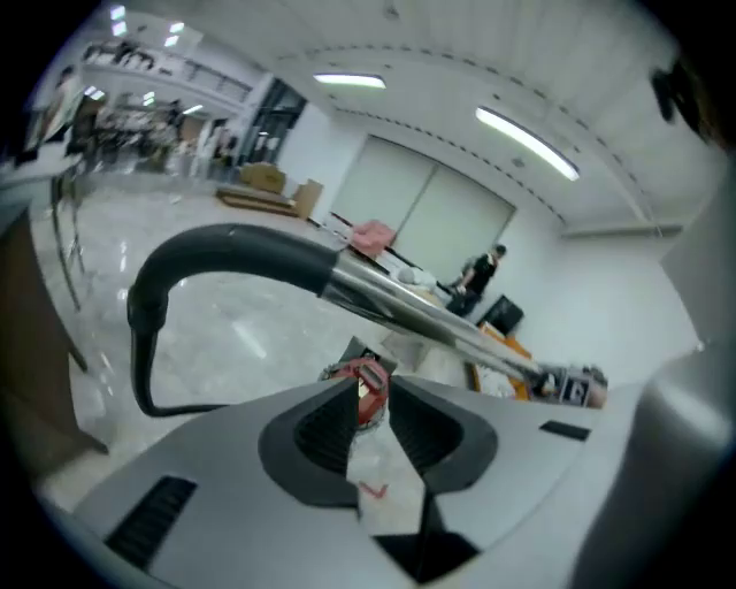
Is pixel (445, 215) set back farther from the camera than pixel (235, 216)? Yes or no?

yes

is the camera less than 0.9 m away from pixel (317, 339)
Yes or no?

no

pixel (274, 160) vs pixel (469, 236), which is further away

pixel (274, 160)

